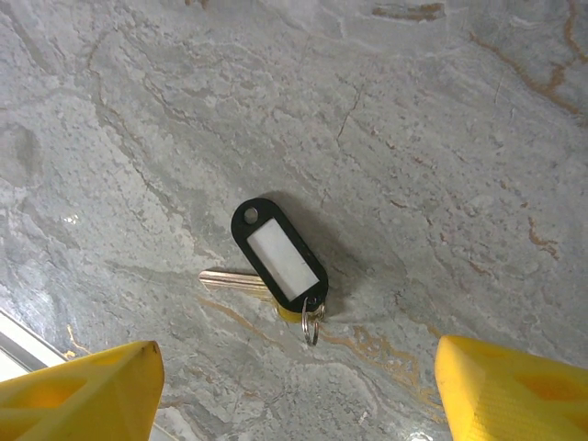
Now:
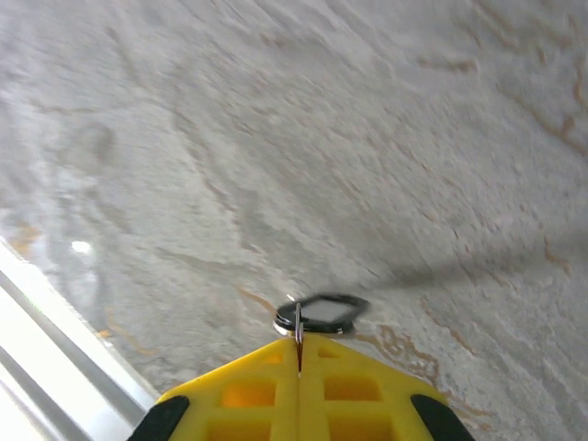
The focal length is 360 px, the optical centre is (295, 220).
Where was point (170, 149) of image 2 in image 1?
[100, 148]
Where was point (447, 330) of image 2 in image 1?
[425, 326]
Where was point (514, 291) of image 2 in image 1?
[496, 280]
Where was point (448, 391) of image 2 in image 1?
[428, 388]
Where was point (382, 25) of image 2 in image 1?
out of view
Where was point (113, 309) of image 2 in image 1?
[74, 328]
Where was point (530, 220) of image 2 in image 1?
[512, 198]
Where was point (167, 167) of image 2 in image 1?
[101, 170]
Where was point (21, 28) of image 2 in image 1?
out of view
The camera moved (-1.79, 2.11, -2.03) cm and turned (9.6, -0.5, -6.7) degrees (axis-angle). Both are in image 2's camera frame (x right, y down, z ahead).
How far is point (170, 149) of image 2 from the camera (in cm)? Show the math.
Match in image 1: (100, 148)
Lens distortion: small
Corrected for the turn = (100, 148) rotated by (-9.6, 0.5, 6.7) degrees = (115, 188)
Disparity in x = 115 − 170 = -55 px
Pixels from centre = 115 − 295 = -180 px
Depth = (focal length × move right − pixels from centre × move ahead) / disparity = (360 × (-1.79) − (-180) × (-2.03)) / (-55) = (-644.4 − 365.4) / (-55) = -1009.8 / (-55) = 18.4 cm
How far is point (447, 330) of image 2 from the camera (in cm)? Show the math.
Match in image 1: (425, 326)
Lens distortion: small
Corrected for the turn = (425, 326) rotated by (-9.6, 0.5, 6.7) degrees = (420, 412)
Disparity in y = 412 − 330 = 82 px
Pixels from centre = 412 − 220 = 192 px
Depth = (focal length × move down − pixels from centre × move ahead) / disparity = (360 × 2.11 − 192 × (-2.03)) / 82 = (759.6 − (-389.76)) / 82 = 1149.36 / 82 = 14.0 cm
